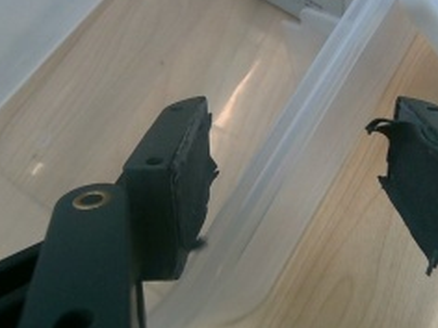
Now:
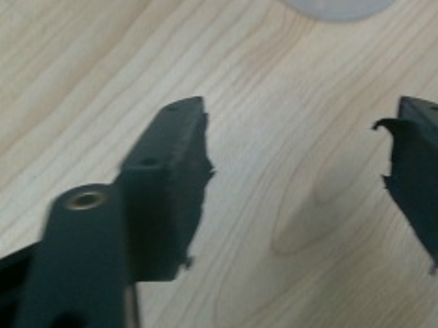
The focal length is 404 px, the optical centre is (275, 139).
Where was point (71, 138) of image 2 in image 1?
out of view
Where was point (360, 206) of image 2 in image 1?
out of view
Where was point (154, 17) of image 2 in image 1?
out of view
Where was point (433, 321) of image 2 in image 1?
out of view
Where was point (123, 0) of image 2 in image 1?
hidden
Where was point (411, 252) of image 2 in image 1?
out of view
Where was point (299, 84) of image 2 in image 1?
out of view
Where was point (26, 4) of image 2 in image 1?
out of view
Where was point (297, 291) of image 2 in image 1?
out of view
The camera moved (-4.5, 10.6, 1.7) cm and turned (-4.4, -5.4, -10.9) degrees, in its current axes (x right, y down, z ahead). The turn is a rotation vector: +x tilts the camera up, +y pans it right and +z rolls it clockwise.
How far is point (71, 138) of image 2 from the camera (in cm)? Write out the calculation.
Match in image 1: out of view, so can't triangulate
Depth by eye ≈ 16.2 cm
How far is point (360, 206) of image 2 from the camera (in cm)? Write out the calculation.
Match in image 1: out of view, so can't triangulate
Depth by eye ≈ 13.3 cm
